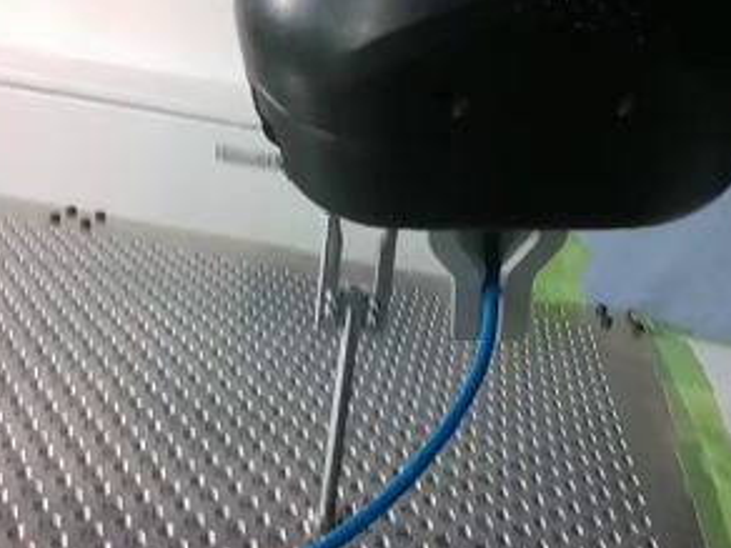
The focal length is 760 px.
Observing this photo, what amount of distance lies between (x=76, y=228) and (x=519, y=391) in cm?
44.6

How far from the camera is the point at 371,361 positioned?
0.556 metres

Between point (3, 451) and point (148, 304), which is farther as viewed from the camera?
point (148, 304)

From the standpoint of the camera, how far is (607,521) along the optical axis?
403mm

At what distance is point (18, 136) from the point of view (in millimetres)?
1258

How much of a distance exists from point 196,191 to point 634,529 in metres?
0.982

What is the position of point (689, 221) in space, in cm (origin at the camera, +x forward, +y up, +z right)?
(97.8, 7.0, 42.8)

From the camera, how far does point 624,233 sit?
3.237ft

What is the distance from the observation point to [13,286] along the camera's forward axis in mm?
598

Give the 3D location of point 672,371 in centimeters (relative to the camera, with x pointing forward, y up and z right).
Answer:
(60.4, -8.0, 25.1)

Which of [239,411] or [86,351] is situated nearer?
[239,411]

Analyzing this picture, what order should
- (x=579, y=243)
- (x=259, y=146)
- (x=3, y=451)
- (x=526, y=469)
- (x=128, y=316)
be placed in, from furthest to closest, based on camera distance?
(x=259, y=146)
(x=579, y=243)
(x=128, y=316)
(x=526, y=469)
(x=3, y=451)

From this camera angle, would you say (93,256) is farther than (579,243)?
No

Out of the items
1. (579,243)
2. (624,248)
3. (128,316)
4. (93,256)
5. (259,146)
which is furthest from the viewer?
(259,146)

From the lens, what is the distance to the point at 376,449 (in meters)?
0.445

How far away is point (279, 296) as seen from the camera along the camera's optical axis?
0.648 m

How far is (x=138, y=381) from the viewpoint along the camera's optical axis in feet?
1.594

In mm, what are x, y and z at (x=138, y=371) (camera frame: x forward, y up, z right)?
(497, -62, -143)

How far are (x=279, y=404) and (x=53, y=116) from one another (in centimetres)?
93.2

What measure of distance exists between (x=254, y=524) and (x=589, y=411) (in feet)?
0.859

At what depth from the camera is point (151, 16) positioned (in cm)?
124.3

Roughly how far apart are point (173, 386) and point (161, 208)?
82.5 cm

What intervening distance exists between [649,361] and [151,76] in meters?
0.953
